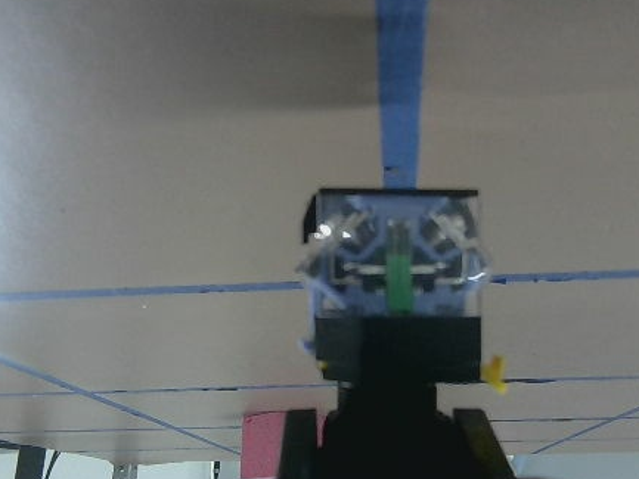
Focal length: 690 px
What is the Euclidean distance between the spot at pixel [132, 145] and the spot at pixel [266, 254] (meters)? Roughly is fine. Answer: 0.09 m
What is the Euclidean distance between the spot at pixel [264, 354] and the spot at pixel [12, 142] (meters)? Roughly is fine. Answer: 0.26 m
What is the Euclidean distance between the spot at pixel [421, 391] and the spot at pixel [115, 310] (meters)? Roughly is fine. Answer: 0.22 m
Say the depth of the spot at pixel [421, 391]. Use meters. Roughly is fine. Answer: 0.14 m
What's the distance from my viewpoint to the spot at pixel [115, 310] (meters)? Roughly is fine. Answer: 0.32 m
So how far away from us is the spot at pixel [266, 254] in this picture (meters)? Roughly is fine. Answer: 0.26 m
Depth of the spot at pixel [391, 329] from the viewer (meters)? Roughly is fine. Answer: 0.14 m
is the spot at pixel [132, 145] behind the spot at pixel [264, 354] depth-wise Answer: nope
